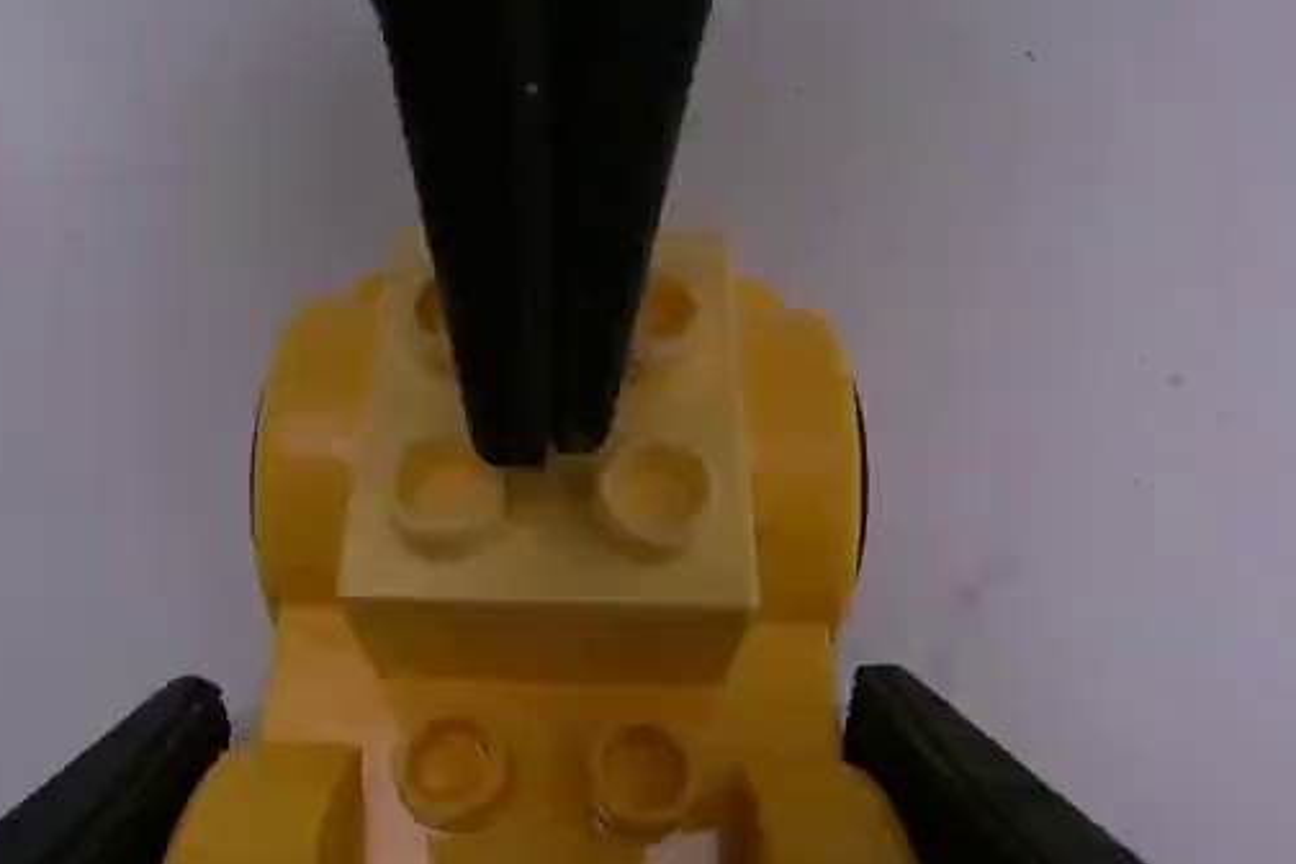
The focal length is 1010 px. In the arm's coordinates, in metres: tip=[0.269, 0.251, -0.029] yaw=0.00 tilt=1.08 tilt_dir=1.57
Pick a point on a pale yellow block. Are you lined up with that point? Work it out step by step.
Pale yellow block: at (554, 543)
Where the gripper would land if lowered straight down: (547, 731)
Error right in the image: about 0.001 m
Error up in the image: about 0.004 m
Image right, in the arm's axes = (cos(yaw), sin(yaw)) = (cos(0.00), sin(0.00)) = (1.000, 0.000)
Image up, in the arm's axes = (-sin(yaw), cos(yaw)) = (0.000, 1.000)
Move = error right * image right + error up * image up = 0.001 * (1.000, 0.000) + 0.004 * (0.000, 1.000) = (0.001, 0.004) m
Goal = tip + move = (0.269, 0.251) + (0.001, 0.004) = (0.270, 0.255) m
Length of the move = sqrt(0.001^2 + 0.004^2) = 0.004 m
Lined up (within 0.02 m)? 0.004 < 0.02, so yes
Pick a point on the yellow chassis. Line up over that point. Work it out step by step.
Yellow chassis: at (554, 723)
Where the gripper would land if lowered straight down: (547, 731)
Error right in the image: about 0.001 m
Error up in the image: about -0.003 m
Image right, in the arm's axes = (cos(yaw), sin(yaw)) = (cos(0.00), sin(0.00)) = (1.000, 0.000)
Image up, in the arm's axes = (-sin(yaw), cos(yaw)) = (0.000, 1.000)
Move = error right * image right + error up * image up = 0.001 * (1.000, 0.000) + (-0.003) * (0.000, 1.000) = (0.001, -0.003) m
Goal = tip + move = (0.269, 0.251) + (0.001, -0.003) = (0.270, 0.248) m
Length of the move = sqrt(0.001^2 + (-0.003)^2) = 0.003 m
Already lined up (within 0.02 m)? 0.003 < 0.02, so yes
